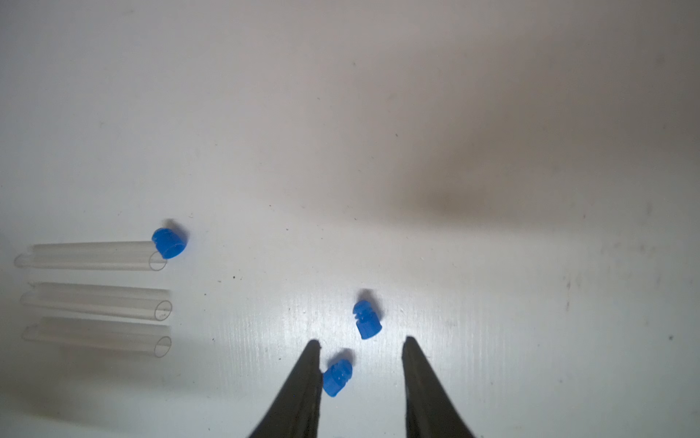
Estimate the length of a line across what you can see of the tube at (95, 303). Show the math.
Physical size ≈ 2.5 cm
Endpoints: (95, 314), (97, 285)
Size in the image = √((97 - 95)² + (314 - 285)²) = 29 px
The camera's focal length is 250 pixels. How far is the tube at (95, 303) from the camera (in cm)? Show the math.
Depth = focal length · physical size / size in the image = 250 · 2.5 / 29 = 21.6 cm
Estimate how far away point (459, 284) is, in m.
0.17
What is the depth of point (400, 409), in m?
0.18
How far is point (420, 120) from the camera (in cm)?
16.4
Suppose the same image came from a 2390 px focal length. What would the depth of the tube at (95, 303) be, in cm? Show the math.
Depth = focal length · physical size / size in the image = 2390 · 2.5 / 29 = 206.0 cm
